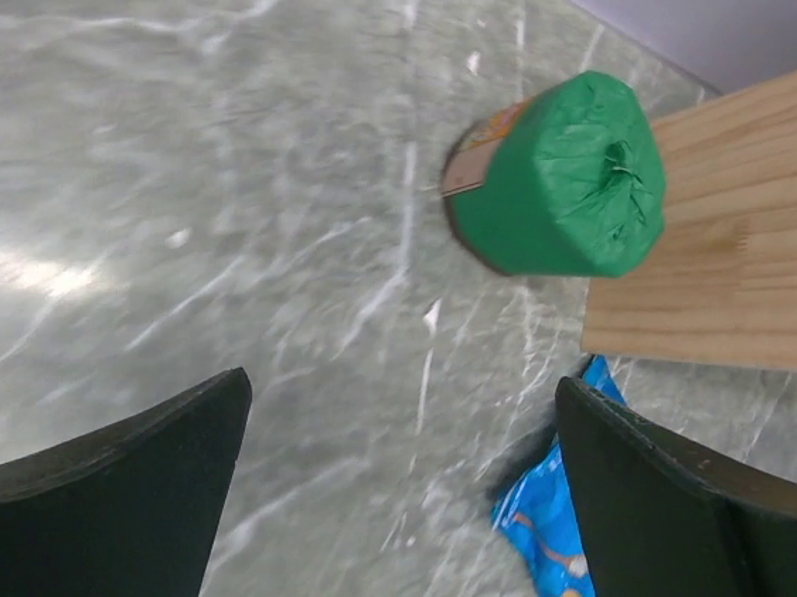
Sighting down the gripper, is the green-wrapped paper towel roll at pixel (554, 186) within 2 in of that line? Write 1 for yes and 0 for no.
0
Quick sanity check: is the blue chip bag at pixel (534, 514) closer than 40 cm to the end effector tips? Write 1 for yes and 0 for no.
1
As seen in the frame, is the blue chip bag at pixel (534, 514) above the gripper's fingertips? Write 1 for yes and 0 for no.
0.
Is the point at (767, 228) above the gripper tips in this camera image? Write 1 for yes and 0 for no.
1.
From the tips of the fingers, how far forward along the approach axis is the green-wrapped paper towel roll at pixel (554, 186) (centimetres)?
Roughly 17.6 cm.
